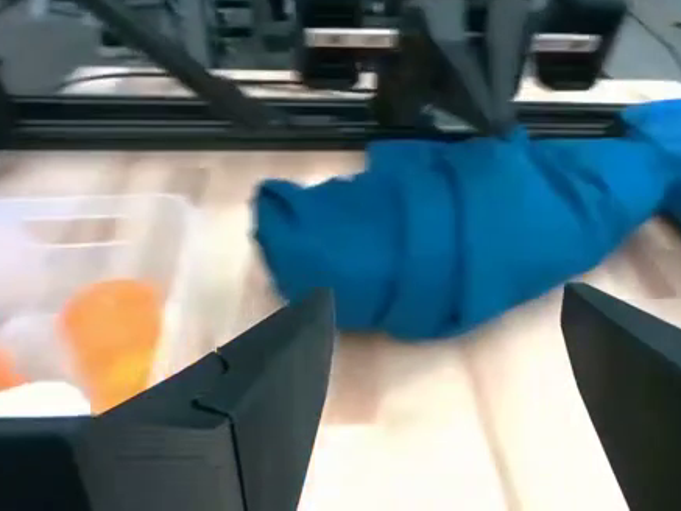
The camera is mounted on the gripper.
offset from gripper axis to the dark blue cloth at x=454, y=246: 1cm right, 5cm down.
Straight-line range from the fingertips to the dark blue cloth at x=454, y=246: 18cm.
